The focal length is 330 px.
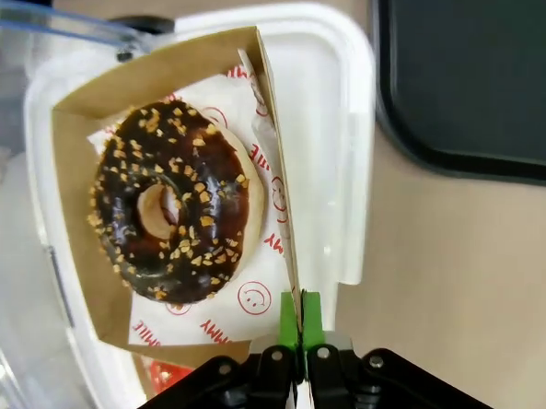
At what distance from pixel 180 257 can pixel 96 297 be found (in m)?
0.08

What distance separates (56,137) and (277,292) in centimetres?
14.0

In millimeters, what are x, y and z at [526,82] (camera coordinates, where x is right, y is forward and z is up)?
(178, 176, 88)

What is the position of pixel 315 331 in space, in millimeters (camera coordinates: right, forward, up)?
(15, 115, -46)

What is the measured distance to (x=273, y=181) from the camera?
0.14 metres

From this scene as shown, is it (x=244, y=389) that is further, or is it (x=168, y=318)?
(x=168, y=318)

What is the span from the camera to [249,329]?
0.15 metres

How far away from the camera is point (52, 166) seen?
278 mm

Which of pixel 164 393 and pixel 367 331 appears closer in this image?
pixel 164 393

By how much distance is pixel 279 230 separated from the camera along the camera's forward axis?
146mm

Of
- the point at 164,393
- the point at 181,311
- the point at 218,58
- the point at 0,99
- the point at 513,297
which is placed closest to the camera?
the point at 164,393

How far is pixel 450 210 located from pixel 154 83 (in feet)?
0.66

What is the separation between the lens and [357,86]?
0.19 meters

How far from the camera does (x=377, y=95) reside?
0.20 metres

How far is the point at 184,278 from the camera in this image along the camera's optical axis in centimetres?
13.1

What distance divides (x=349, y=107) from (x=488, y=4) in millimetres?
135

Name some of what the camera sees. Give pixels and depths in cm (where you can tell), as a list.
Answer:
- cardboard holder [166, 89]: 14.6 cm
- chocolate donut [173, 199]

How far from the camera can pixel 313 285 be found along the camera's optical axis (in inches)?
9.71
